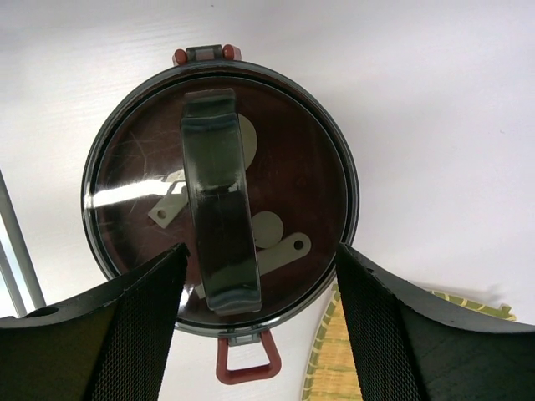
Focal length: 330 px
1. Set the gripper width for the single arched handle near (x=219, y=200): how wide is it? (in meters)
0.023 m
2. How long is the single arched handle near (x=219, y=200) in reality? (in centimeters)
10.4 cm
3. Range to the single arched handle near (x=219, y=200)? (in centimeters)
13.3 cm
